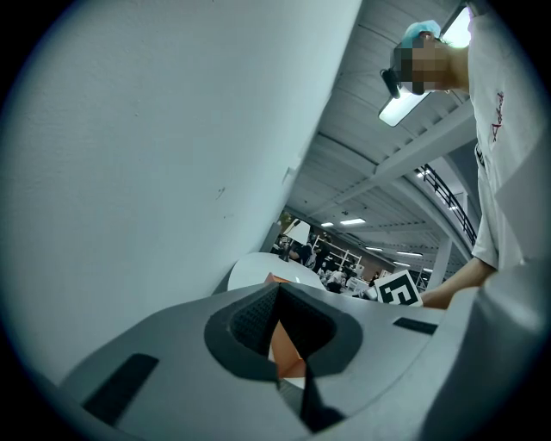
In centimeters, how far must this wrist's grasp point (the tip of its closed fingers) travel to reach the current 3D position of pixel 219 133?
16.6

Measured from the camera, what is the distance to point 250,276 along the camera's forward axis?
46.5 cm

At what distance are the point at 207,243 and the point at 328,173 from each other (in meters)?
3.00

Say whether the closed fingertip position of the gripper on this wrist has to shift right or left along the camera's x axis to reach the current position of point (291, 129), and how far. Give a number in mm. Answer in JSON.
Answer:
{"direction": "right", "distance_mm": 39}

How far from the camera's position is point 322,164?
8.189 ft

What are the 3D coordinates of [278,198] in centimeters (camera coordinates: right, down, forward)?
(0.9, -16.4, 99.5)

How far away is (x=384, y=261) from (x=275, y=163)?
5296 millimetres

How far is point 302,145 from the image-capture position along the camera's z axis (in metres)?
0.82

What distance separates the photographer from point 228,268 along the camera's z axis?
45.0 centimetres

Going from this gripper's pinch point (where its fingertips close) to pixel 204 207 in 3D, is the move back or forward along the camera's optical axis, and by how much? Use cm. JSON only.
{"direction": "forward", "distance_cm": 5.4}

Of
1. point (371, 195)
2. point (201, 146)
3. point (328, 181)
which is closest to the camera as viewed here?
point (201, 146)

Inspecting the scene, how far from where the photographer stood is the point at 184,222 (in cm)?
13.6

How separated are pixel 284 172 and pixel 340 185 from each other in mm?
2761

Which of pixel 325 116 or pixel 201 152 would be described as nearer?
pixel 201 152

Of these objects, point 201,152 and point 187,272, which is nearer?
point 201,152

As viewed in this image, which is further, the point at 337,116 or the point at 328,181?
the point at 328,181

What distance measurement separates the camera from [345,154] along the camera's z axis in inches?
70.68

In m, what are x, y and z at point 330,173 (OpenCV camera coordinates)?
(1.169, -1.024, 2.680)

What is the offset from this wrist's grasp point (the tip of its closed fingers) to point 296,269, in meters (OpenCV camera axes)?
(0.141, 0.332, 0.858)

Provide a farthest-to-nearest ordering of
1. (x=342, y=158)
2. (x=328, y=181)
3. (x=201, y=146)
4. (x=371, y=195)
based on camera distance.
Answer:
(x=328, y=181)
(x=371, y=195)
(x=342, y=158)
(x=201, y=146)

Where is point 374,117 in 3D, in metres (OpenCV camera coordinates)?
(1.128, -1.194, 1.071)

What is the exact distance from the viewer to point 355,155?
177.5 cm

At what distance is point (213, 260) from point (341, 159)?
219.2cm

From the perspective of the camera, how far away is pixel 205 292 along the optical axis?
0.988 feet

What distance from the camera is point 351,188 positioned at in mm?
2724

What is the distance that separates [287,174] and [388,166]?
1.68 metres

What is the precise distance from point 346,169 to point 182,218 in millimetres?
2753
